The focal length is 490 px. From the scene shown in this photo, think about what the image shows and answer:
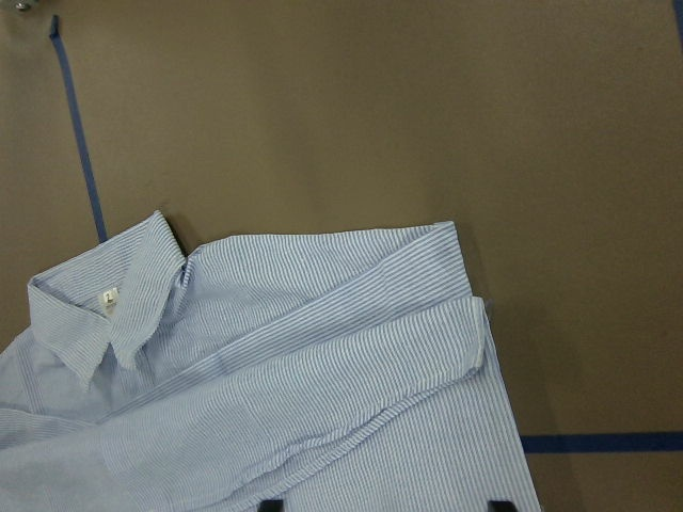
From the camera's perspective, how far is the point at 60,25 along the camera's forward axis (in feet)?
1.28

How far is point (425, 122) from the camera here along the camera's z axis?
0.27m

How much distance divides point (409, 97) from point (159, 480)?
338 mm

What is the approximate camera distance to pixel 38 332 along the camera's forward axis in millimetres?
425

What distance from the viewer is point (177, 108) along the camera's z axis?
0.35 meters

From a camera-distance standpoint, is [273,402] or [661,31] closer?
[661,31]

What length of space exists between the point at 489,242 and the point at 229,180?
0.573 feet

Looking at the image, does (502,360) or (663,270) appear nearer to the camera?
(663,270)

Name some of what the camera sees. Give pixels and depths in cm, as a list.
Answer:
- shirt [320,372]: 31.0 cm

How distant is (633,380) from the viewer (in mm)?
239

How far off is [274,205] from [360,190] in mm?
61

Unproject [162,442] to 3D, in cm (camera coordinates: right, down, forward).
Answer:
(-13.8, 14.4, 37.9)

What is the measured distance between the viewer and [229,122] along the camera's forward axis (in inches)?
12.90

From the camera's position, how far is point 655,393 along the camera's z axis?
23.5 cm

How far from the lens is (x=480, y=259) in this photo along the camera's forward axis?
26.5 centimetres

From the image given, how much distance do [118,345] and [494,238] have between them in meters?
0.29

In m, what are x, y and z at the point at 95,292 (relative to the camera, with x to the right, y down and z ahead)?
(-0.201, 0.031, 0.401)

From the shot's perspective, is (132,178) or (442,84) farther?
(132,178)
